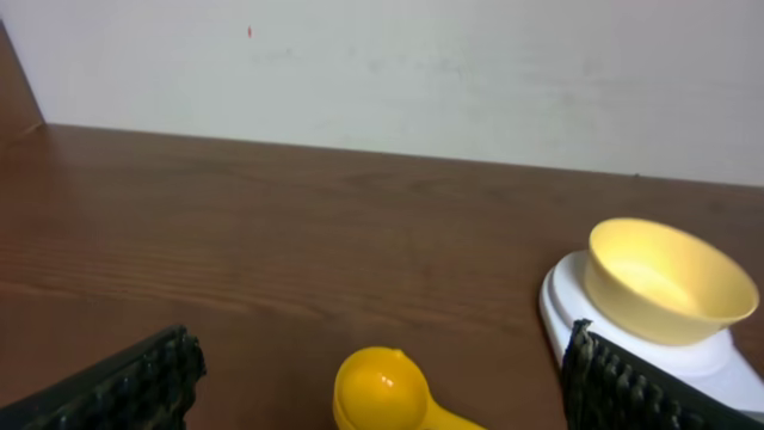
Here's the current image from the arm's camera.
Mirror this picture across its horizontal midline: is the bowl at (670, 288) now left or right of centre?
Right
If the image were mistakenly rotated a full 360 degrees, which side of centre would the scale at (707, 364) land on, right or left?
Right
